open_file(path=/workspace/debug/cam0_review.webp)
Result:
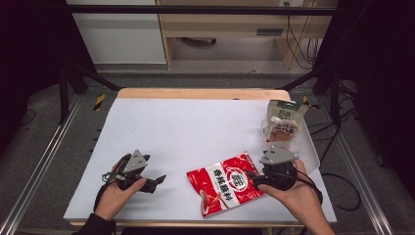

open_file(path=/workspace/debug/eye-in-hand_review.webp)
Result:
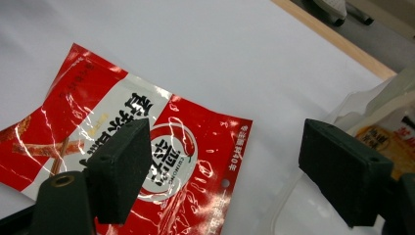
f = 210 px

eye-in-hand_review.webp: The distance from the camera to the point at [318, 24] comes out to 45.4 centimeters.
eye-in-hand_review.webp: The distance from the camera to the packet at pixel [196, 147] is 22.6 centimeters.
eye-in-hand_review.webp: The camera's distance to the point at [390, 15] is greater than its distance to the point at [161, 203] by 90.1 centimeters.
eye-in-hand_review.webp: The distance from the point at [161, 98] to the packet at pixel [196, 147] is 7.3 centimeters.
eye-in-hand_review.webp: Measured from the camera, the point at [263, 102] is 28.4 centimeters away.
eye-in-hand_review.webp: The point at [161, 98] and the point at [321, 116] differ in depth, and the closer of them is the point at [161, 98].
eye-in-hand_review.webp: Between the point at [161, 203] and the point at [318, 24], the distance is 47.3 centimeters.
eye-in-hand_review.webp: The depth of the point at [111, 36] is 28.5 centimeters.
